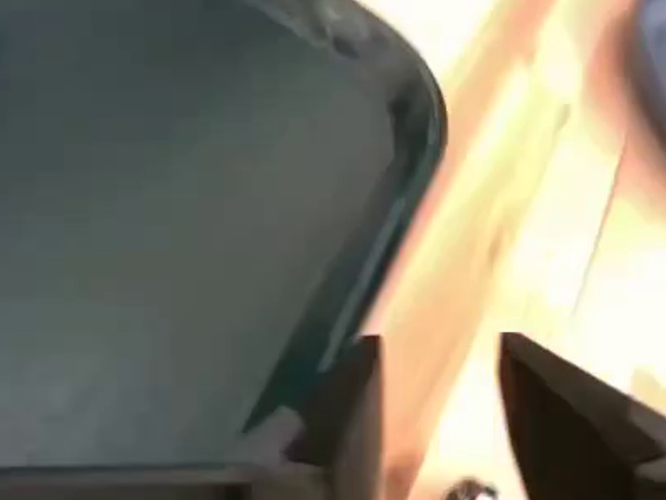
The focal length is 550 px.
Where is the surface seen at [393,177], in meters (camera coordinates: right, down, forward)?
(0.031, -0.036, 0.270)

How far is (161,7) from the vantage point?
27.3cm

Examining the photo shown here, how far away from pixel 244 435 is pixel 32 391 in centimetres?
7.1

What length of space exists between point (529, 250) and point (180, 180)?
17.7 centimetres

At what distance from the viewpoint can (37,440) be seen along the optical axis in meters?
0.183

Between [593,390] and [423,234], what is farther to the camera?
[423,234]

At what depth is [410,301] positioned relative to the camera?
245 mm

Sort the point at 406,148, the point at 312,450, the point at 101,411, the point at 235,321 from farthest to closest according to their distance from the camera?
the point at 406,148
the point at 235,321
the point at 101,411
the point at 312,450

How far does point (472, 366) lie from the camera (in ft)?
0.786

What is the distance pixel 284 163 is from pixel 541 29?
23.7 cm

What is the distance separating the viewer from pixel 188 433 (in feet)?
0.643

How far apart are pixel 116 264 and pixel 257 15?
0.154 meters

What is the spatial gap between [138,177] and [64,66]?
2.35 inches

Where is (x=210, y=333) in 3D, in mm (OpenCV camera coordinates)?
(-46, 32, 213)

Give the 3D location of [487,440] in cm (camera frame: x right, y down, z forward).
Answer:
(6.7, 8.2, 22.6)

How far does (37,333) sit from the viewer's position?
19.6cm

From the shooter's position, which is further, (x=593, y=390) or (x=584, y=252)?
(x=584, y=252)

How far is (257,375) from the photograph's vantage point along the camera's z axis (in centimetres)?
21.1

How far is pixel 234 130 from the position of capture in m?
0.256

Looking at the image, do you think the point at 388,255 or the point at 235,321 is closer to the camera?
the point at 235,321

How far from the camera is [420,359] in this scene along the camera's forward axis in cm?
23.4

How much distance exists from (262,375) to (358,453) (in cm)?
14.7

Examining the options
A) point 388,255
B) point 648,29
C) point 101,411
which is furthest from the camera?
point 648,29
